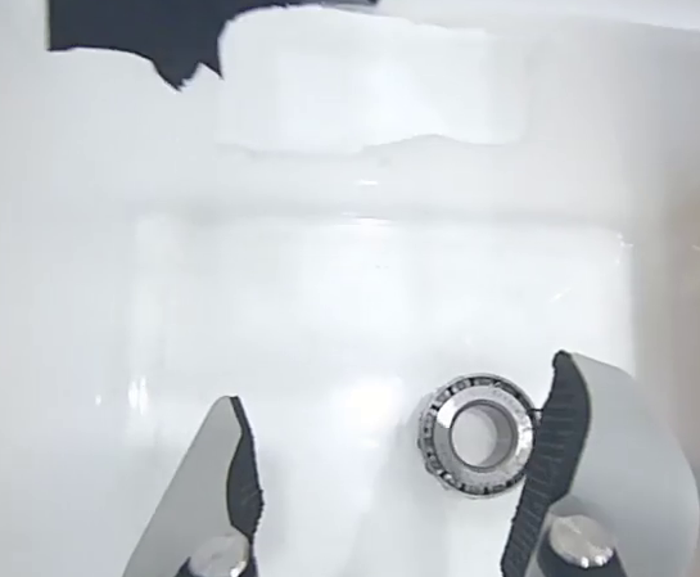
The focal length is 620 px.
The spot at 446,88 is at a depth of 151 mm.
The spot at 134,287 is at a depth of 202 mm.
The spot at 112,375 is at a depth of 195 mm.
